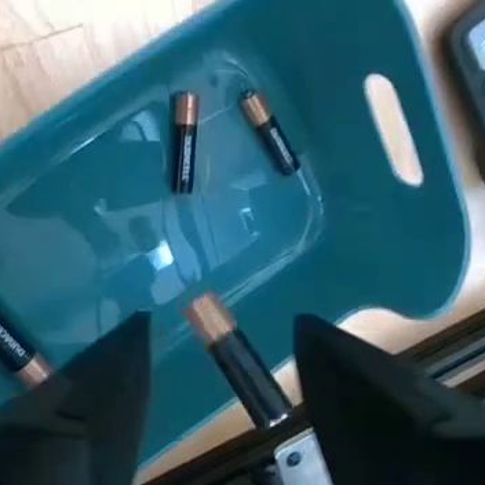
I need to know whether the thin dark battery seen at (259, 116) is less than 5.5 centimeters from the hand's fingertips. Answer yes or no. no
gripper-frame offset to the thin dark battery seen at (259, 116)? 2.4 centimeters to the right / 4.2 centimeters up / 11.8 centimeters forward
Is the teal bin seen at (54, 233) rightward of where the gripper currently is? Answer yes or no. no
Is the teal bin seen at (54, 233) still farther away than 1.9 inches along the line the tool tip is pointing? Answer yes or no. yes
